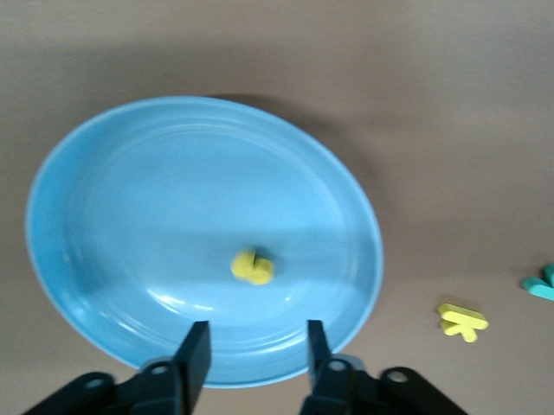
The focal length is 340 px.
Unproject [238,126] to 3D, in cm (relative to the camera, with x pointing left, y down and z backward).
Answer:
(2.0, -4.1, -16.3)

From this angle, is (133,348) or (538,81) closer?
(538,81)

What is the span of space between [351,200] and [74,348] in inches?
9.41

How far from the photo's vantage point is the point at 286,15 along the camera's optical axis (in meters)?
0.151

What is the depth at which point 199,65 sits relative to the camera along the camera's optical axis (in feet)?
0.529

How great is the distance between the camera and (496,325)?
0.770 feet

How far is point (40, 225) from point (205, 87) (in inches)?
4.58

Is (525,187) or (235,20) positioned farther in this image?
(525,187)

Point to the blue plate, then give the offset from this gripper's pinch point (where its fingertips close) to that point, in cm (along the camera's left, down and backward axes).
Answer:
[130, 225], offset (7.8, -5.4, -3.2)

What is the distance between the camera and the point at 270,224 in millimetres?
194

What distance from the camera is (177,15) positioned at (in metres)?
0.152

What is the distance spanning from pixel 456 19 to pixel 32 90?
0.682 feet

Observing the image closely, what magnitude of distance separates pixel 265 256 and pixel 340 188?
6.5 cm

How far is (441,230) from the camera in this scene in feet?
0.659

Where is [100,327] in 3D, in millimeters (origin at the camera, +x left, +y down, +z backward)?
(118, 76, -219)

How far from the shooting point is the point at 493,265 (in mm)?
211

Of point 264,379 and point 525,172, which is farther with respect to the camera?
point 264,379

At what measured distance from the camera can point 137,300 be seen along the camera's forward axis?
0.222m
